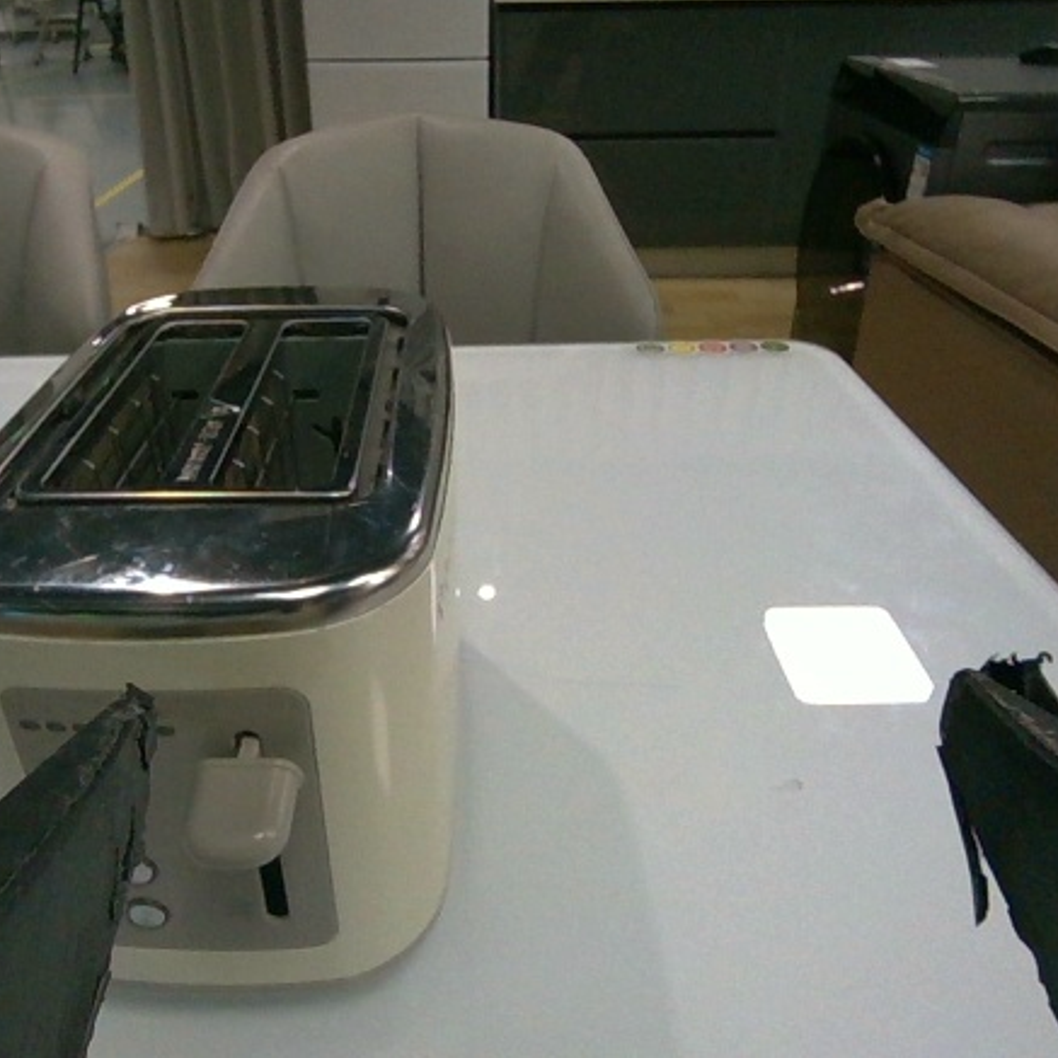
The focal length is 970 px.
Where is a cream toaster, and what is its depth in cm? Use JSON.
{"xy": [197, 623], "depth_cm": 24.2}
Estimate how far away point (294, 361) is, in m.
0.42
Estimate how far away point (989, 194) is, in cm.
167.1
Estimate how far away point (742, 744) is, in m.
0.45
